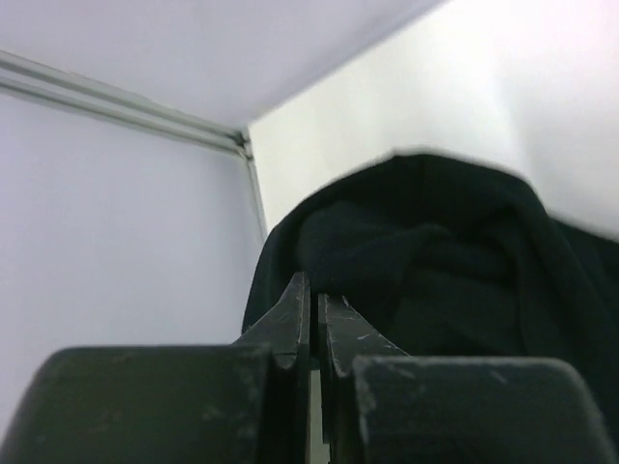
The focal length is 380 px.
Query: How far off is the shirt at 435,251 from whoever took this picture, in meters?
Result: 0.182 meters
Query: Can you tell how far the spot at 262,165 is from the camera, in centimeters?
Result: 55.5 centimeters
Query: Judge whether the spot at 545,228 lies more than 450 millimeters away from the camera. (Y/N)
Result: N
